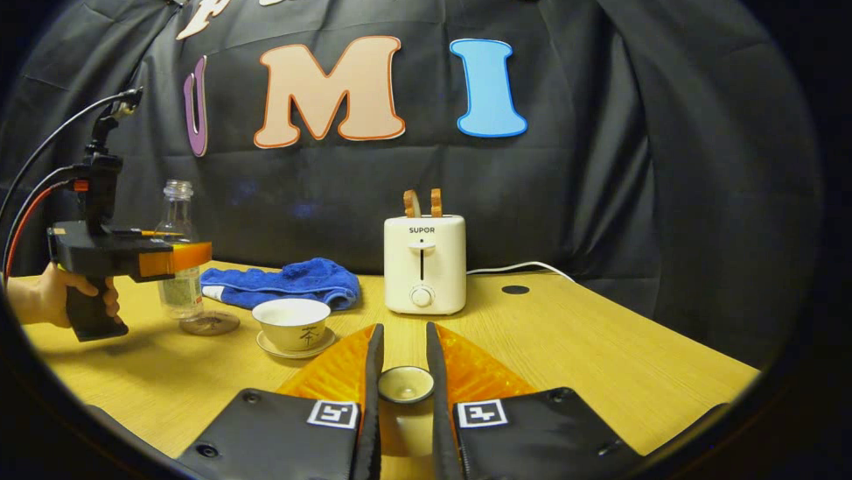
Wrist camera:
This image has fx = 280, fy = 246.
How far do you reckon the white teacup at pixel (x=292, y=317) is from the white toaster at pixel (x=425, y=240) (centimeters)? 22.1 centimeters.
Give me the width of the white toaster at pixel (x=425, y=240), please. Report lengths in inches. 5.0 inches.
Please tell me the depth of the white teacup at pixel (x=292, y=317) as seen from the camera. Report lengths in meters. 0.290 meters.
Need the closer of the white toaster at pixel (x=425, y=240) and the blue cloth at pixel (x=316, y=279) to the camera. The white toaster.
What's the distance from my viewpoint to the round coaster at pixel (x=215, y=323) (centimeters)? 29.9 centimeters.
